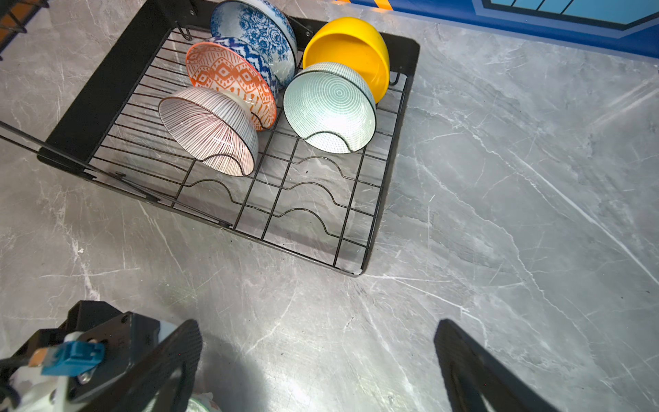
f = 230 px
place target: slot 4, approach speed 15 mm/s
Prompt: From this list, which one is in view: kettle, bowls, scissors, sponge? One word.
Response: Bowls

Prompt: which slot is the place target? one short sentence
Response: The place target is slot 4.

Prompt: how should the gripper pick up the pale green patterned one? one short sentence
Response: Pinch it gently by the rim and ease it clear of the wires without knocking its neighbours.

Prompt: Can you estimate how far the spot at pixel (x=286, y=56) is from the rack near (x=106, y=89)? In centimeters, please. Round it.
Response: Approx. 26 centimeters

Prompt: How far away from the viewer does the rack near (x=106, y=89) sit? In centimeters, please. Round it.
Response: Approx. 33 centimeters

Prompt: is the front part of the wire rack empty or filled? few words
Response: Empty

